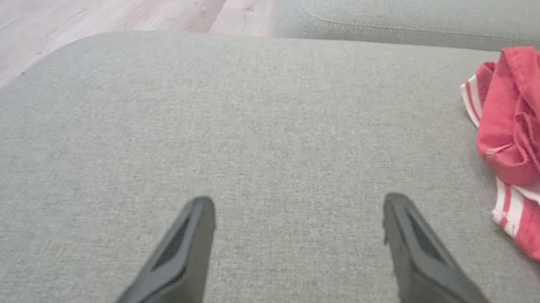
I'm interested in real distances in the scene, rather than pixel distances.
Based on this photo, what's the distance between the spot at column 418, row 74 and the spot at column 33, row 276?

13.3 inches

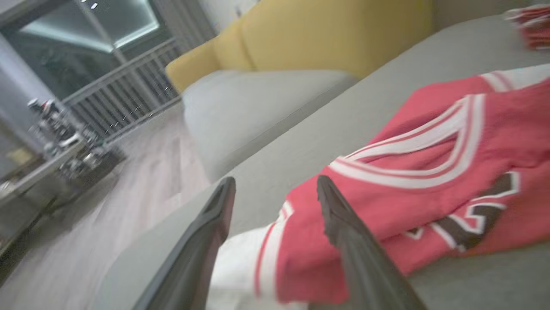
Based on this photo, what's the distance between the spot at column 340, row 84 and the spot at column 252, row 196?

20.4 inches

